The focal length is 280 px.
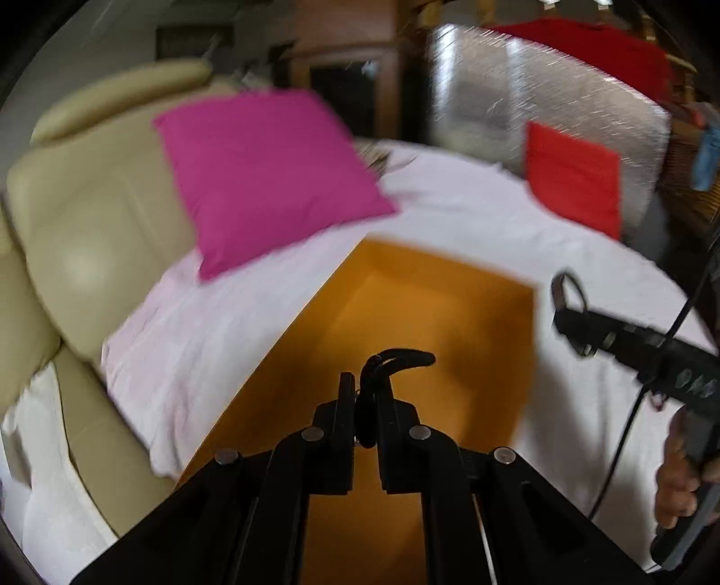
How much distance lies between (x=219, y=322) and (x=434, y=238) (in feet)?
1.16

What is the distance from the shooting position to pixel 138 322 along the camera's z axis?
0.32 metres

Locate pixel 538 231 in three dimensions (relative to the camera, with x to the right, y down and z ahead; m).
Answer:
(0.397, -0.174, 0.503)

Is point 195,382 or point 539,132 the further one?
point 539,132

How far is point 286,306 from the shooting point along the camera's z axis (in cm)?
33.1

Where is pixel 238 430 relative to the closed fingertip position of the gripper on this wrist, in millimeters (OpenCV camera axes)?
(-96, 62, 62)

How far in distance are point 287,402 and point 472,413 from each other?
165 millimetres

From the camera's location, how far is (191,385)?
254 mm

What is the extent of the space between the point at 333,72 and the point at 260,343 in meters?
0.93

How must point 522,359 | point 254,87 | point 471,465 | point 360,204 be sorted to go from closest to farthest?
point 471,465 < point 522,359 < point 360,204 < point 254,87

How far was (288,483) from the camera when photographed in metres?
0.06

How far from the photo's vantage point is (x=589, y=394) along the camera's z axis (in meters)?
0.22

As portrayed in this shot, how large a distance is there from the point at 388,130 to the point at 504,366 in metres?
0.85

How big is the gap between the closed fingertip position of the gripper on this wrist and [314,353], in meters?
0.15

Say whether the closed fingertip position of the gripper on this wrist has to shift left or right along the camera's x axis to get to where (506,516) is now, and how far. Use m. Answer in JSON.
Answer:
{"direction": "right", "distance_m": 0.037}

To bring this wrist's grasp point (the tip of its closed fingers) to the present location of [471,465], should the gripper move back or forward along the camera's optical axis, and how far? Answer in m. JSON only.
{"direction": "back", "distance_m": 0.061}

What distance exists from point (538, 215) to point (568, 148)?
416 mm

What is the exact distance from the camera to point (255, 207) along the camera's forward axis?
36.8cm

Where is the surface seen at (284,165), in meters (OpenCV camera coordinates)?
(-0.120, -0.231, 0.392)

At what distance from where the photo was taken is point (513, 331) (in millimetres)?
259

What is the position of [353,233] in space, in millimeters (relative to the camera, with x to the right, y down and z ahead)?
(-10, -128, 459)

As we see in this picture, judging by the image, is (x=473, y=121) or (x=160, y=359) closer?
(x=160, y=359)

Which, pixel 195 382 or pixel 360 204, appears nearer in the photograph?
pixel 195 382

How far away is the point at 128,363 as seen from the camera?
0.942 ft

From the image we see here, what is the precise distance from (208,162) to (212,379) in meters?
0.32

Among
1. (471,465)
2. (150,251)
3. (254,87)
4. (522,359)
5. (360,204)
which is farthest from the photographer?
(254,87)

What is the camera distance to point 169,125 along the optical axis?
32.6 cm
